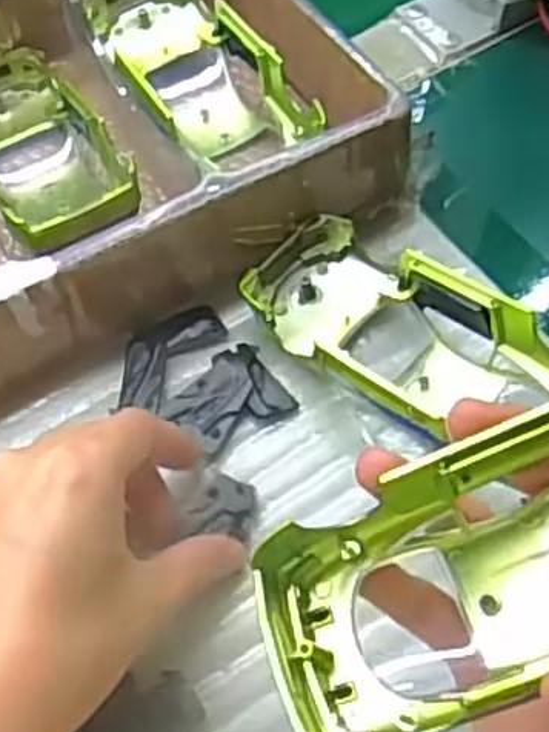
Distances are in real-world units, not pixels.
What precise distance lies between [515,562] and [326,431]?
0.115 m

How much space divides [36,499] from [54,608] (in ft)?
0.097

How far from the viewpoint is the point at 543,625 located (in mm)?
228

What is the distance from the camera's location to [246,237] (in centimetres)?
36.4

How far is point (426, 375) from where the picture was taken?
35.0cm

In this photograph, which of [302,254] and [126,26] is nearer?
[302,254]

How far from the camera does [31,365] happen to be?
337 mm

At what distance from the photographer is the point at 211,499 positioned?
0.321 m

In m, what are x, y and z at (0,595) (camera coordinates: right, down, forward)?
(-0.070, 0.059, 0.237)

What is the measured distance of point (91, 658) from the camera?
0.245 meters

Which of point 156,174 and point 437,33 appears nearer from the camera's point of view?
point 156,174

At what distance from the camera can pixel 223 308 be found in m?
0.370

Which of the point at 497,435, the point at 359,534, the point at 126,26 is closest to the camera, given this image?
the point at 497,435

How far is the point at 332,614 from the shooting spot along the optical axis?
0.238 metres

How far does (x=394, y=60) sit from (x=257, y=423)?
201mm

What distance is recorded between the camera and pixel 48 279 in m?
0.315

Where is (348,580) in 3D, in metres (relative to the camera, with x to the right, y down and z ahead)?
(0.018, 0.054, 0.241)

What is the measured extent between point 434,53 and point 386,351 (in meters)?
0.169

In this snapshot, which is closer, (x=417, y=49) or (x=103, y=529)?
(x=103, y=529)

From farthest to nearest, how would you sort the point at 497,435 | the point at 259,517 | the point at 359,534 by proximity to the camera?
1. the point at 259,517
2. the point at 359,534
3. the point at 497,435

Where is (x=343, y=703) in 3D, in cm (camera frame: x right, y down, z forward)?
(1.6, 8.0, 22.8)

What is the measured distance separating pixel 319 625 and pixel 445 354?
5.59 inches

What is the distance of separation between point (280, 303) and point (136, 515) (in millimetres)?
100
